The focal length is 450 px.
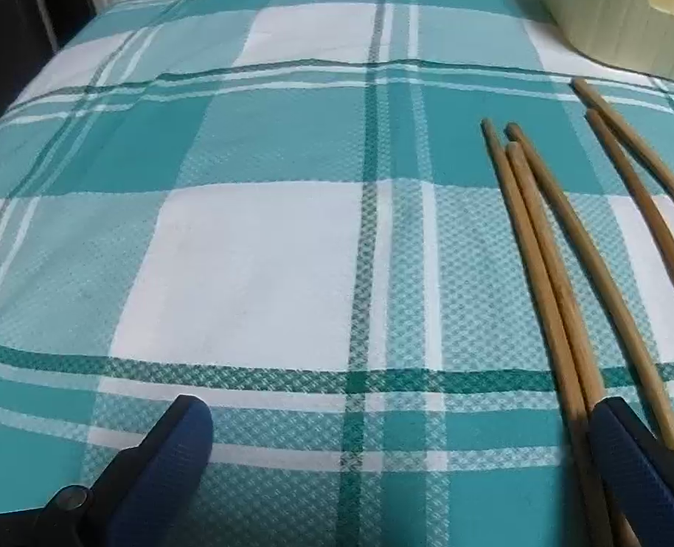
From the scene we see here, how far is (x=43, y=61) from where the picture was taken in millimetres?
638

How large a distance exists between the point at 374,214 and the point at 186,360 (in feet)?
0.258

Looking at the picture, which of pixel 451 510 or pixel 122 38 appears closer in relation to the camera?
pixel 451 510

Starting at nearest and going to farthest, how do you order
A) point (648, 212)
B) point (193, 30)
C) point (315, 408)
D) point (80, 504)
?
point (80, 504)
point (315, 408)
point (648, 212)
point (193, 30)

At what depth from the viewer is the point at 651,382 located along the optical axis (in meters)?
0.108

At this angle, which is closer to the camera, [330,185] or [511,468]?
[511,468]

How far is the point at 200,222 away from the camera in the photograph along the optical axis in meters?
0.161

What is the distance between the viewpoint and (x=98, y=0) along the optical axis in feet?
1.833

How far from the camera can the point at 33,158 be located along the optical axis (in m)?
0.201

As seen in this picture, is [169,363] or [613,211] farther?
[613,211]

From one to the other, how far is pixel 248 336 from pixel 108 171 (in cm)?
11.4

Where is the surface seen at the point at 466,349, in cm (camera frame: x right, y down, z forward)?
(3.6, 2.1, 12.4)

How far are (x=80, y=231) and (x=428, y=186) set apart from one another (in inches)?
5.49

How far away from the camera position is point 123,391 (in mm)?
123

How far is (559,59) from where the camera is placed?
221 mm

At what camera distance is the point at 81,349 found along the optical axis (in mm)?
133

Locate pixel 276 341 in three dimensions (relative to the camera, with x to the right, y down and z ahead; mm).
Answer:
(-18, 20, 130)

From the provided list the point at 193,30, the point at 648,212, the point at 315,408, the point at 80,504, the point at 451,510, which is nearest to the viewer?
the point at 80,504

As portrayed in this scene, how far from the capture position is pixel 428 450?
10.8 cm

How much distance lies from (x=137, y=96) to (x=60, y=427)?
0.179m

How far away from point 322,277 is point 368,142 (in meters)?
0.068

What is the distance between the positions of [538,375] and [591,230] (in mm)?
64

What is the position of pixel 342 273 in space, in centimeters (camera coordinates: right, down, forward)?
(0.2, 0.0, 14.2)
